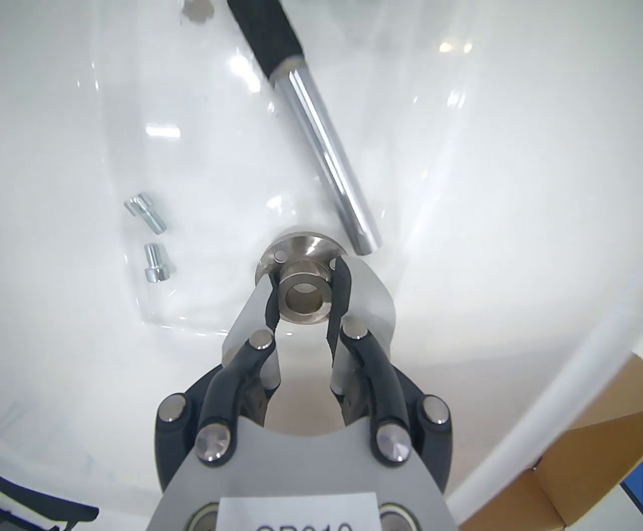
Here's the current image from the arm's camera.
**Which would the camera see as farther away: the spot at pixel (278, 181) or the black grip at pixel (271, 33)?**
spot at pixel (278, 181)

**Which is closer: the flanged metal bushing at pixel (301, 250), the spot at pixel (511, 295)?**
flanged metal bushing at pixel (301, 250)

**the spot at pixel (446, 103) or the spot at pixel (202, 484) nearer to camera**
spot at pixel (202, 484)

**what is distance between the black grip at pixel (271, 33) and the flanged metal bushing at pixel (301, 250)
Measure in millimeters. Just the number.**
94

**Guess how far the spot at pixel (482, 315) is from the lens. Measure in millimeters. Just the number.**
170

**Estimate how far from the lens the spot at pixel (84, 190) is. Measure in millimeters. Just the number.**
130

